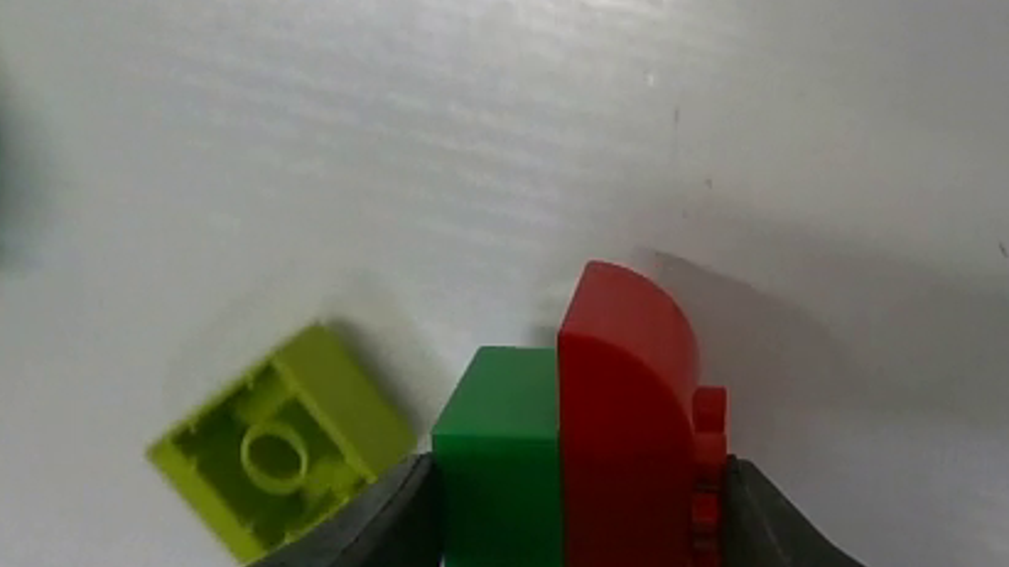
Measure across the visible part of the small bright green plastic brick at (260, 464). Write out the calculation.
True size ≈ 4.2 cm
Opposite edges: (200, 513), (368, 378)
Apparent size = √((368 - 200)² + (513 - 378)²) = 216 px
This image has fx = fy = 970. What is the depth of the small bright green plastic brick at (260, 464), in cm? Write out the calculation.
Depth = focal length · true size / apparent size = 970 · 4.2 / 216 = 18.9 cm
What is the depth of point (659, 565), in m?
0.143
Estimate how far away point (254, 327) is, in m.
0.192
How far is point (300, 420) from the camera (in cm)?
17.5
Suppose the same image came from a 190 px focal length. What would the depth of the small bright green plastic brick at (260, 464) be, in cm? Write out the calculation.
Depth = focal length · true size / apparent size = 190 · 4.2 / 216 = 3.7 cm
